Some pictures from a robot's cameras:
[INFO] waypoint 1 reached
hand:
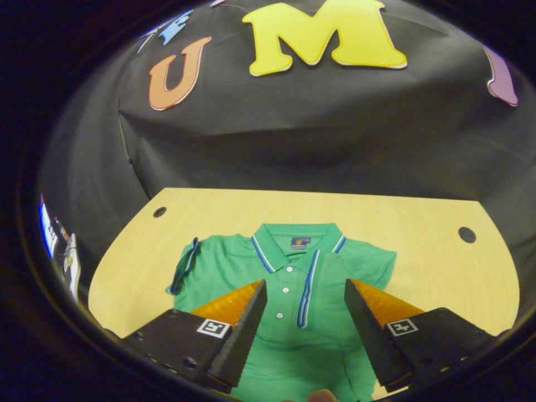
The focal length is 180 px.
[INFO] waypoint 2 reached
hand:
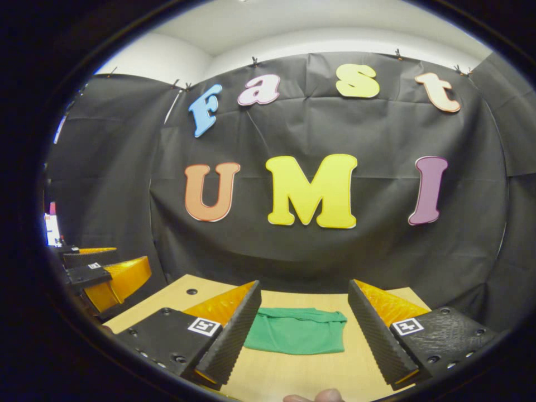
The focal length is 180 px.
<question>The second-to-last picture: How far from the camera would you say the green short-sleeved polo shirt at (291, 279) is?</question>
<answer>about 0.249 meters</answer>
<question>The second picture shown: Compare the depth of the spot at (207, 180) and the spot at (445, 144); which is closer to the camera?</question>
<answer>the spot at (445, 144)</answer>
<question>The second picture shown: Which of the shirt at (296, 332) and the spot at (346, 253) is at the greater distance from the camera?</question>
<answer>the spot at (346, 253)</answer>
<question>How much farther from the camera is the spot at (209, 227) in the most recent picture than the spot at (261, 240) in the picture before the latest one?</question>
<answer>0.493 meters</answer>
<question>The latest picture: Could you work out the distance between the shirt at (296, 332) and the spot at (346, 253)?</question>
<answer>about 0.393 meters</answer>
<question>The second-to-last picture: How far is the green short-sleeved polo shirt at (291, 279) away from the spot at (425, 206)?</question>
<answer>about 0.362 meters</answer>
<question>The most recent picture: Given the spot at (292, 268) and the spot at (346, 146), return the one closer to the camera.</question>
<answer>the spot at (346, 146)</answer>
